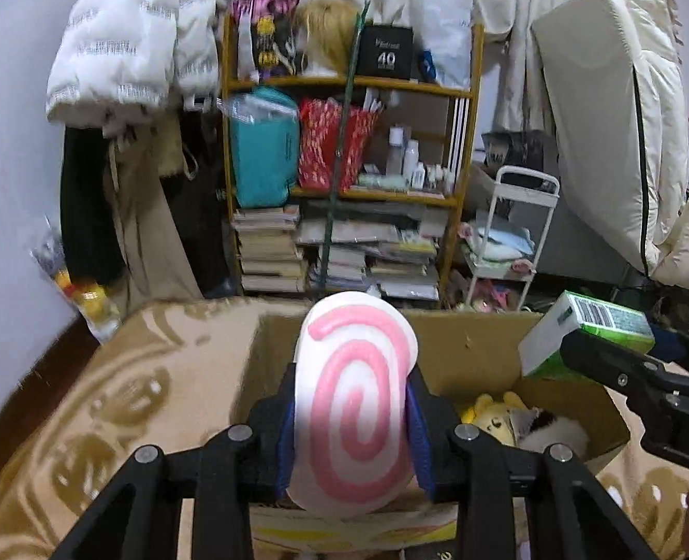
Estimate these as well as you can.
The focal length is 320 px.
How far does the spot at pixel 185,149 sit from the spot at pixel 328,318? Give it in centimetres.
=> roughly 97.3 centimetres
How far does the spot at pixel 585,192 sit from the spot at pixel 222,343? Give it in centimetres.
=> roughly 97.1 centimetres
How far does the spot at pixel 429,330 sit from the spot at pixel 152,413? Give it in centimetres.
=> roughly 27.7 centimetres
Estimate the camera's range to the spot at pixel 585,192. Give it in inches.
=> Close to 27.8 inches.
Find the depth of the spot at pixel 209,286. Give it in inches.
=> Roughly 42.0 inches.
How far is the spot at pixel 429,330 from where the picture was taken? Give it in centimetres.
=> 24.4 centimetres.
